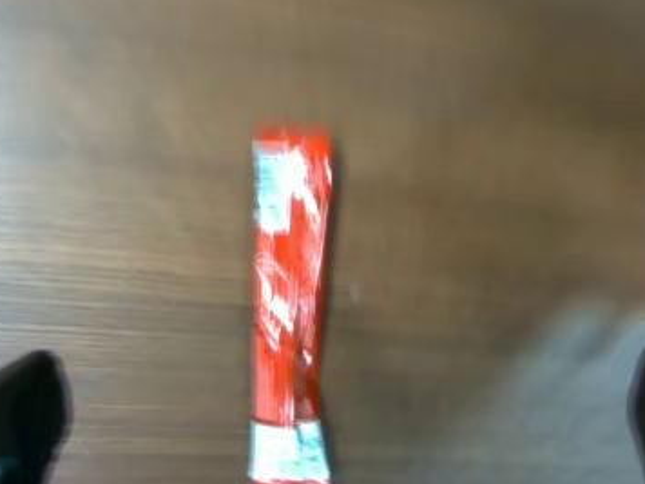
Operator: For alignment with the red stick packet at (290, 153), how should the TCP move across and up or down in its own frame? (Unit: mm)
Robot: Shift 25 mm left and 30 mm down.
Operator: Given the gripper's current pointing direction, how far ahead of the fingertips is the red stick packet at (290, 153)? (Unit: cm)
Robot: 15.8 cm ahead.
